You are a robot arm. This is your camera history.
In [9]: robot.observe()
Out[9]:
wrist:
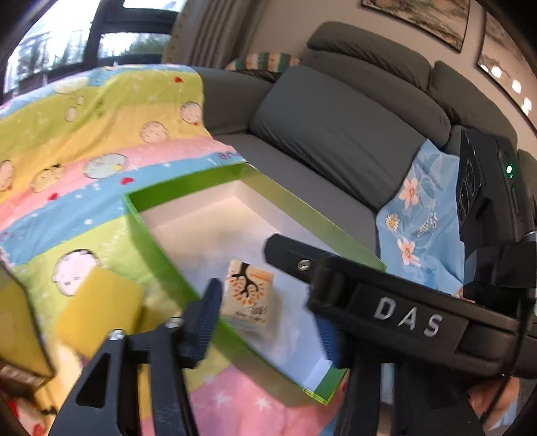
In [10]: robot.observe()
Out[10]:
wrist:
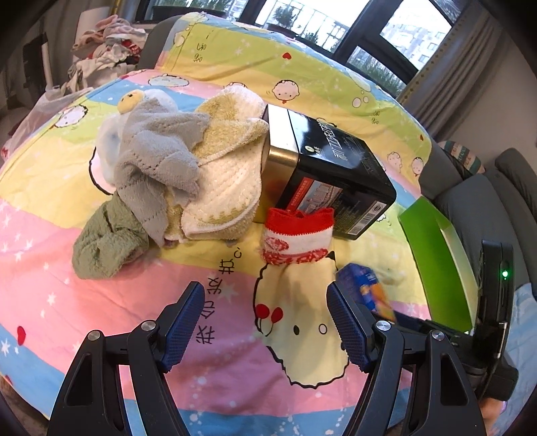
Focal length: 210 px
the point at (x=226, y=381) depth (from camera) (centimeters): 11.5
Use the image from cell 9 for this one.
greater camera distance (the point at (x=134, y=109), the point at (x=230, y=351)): point at (x=134, y=109)
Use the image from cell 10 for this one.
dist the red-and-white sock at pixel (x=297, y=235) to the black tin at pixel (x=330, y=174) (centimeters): 6.0
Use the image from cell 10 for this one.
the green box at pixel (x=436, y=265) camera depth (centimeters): 25.7
